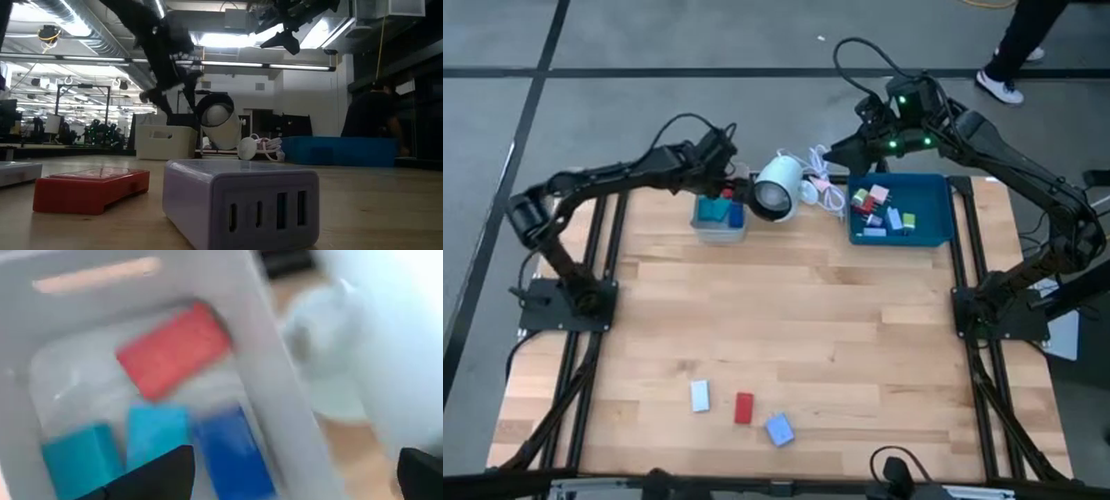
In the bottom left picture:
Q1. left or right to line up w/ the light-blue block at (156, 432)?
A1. Left.

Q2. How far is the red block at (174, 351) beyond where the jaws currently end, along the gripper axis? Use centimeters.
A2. Something like 10.5 cm.

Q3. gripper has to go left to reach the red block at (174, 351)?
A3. Yes

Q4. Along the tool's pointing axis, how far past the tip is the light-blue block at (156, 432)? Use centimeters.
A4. Approx. 8.3 cm.

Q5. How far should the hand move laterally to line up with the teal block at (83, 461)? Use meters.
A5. Estimate: 0.107 m to the left.

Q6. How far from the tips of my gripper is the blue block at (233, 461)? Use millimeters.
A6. Around 105 mm, I'd say.

